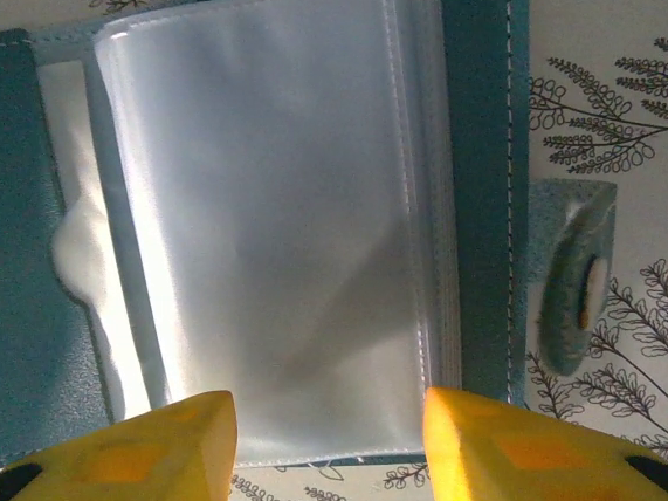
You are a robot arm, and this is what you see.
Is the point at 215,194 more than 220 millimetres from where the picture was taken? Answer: No.
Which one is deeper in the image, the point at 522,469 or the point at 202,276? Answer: The point at 202,276.
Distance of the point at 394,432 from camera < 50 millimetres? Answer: No.
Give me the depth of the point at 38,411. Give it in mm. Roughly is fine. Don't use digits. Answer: One hundred twenty millimetres.
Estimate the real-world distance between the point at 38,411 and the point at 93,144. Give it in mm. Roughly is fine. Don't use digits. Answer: Seventy-three millimetres.
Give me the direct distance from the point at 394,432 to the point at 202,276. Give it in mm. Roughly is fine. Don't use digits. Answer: Fifty-two millimetres.
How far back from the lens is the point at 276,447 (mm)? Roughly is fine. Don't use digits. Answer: One hundred three millimetres.
